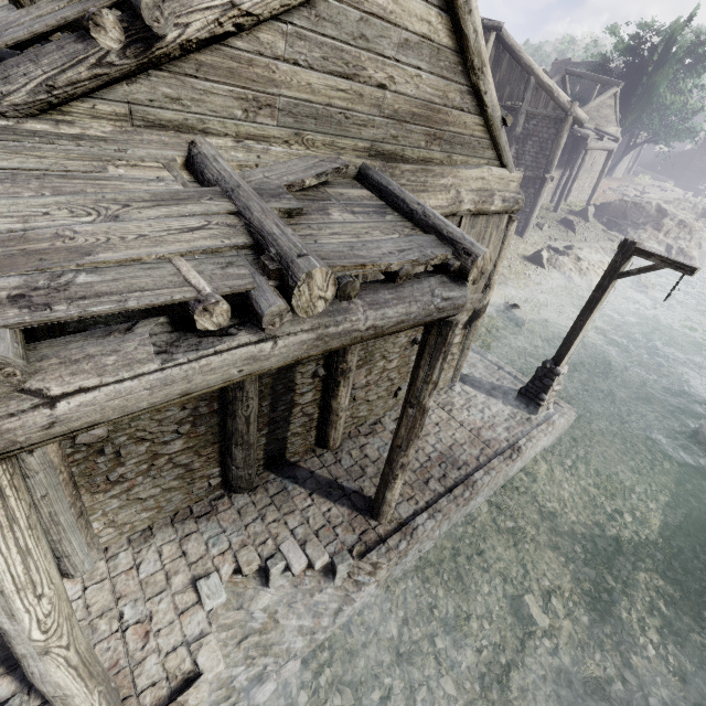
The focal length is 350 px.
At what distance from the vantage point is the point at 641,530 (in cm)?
888

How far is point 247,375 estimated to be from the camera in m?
2.75

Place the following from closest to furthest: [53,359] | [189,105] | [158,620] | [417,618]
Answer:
[53,359] → [189,105] → [158,620] → [417,618]

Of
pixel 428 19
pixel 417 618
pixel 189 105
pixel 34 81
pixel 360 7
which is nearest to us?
pixel 34 81

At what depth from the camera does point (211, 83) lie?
3.48 meters

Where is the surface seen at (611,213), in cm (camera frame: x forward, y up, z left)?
(2739, 1083, -2007)

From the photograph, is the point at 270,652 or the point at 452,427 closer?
the point at 270,652

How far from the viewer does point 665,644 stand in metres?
6.95

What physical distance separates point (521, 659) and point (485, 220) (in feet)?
28.1

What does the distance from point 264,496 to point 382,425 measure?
344 cm

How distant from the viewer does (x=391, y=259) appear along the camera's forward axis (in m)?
3.47

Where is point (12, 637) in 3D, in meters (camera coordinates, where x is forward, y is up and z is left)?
(2.70, -2.17, 2.60)

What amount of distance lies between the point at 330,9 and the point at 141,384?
4.17 metres

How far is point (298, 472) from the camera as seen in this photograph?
750cm

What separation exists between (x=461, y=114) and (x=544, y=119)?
59.7ft

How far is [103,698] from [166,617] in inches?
47.4

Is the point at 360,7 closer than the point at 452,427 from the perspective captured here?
Yes

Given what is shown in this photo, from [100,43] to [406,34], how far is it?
3.34 m

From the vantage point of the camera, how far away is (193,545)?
5980 mm

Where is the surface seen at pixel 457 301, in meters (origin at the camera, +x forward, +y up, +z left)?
(4.20, 0.61, -1.24)

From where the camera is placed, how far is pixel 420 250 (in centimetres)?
379

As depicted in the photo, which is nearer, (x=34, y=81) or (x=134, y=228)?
(x=134, y=228)

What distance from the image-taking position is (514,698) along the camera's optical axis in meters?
5.88
